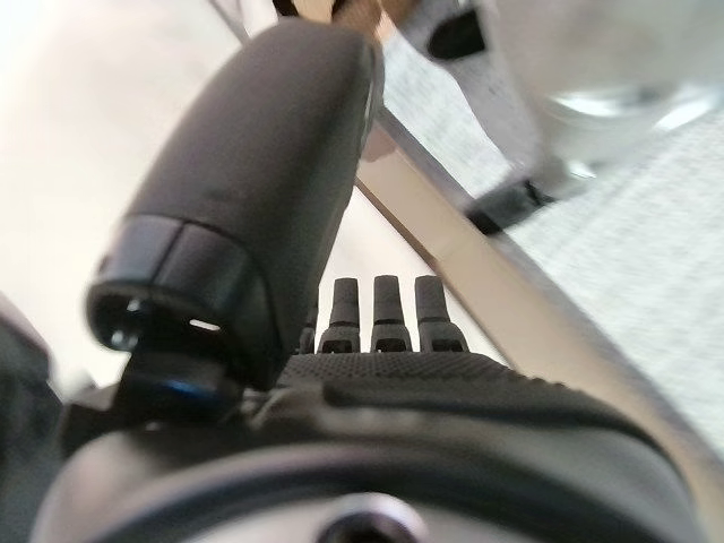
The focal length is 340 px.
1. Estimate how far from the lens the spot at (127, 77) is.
37.0 centimeters.
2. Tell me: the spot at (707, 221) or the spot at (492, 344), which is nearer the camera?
The spot at (492, 344).
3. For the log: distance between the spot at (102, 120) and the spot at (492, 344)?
48.6 centimeters.
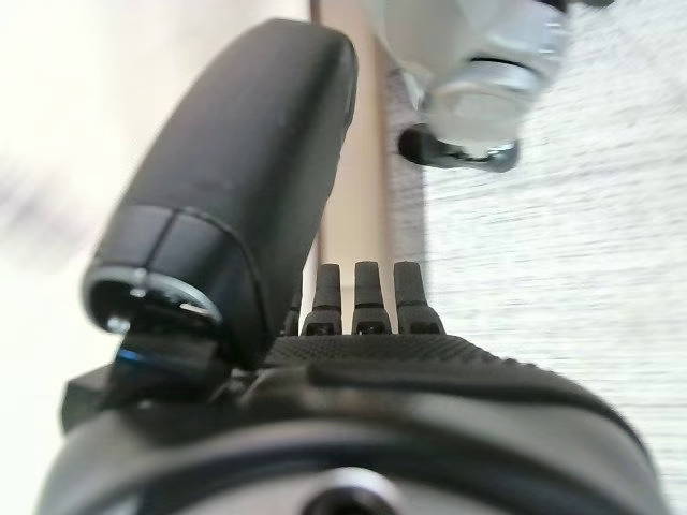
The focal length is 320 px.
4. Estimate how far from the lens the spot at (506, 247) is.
53.4 centimeters.
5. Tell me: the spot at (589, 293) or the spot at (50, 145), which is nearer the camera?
The spot at (50, 145).
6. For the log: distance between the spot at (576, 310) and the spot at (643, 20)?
42.2 centimeters.
